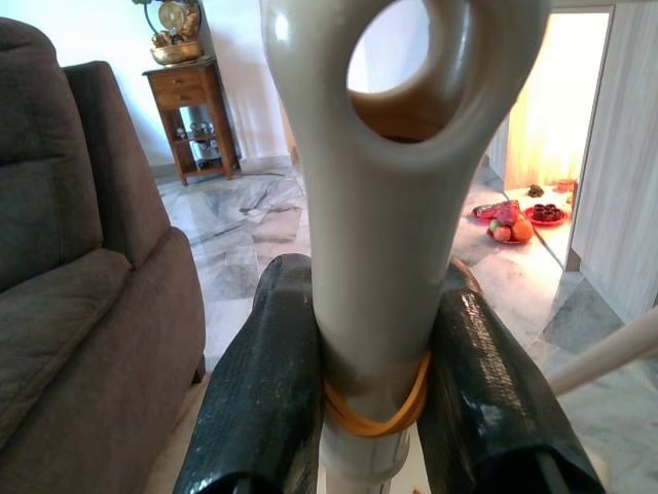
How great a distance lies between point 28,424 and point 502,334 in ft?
2.19

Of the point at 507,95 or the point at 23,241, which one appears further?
the point at 23,241

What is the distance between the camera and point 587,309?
1.22m

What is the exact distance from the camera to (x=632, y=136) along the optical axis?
1.01 metres

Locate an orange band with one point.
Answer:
(376, 427)

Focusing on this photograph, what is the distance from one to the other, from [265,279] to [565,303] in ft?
4.47

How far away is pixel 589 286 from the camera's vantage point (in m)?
1.30

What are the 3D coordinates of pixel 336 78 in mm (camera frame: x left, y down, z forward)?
(0, -24, 62)

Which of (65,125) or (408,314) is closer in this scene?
(408,314)

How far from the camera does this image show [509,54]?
0.06 meters

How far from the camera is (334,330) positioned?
66mm

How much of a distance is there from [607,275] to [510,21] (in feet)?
4.37

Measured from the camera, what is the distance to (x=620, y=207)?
42.69 inches

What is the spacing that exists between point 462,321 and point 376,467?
46 millimetres

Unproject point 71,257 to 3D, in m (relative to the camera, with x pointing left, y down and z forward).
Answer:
(0.497, 0.027, 0.788)

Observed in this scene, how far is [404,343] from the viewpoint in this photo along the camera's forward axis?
2.62 inches

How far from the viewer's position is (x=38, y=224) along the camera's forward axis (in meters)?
0.77

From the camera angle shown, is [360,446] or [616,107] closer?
[360,446]
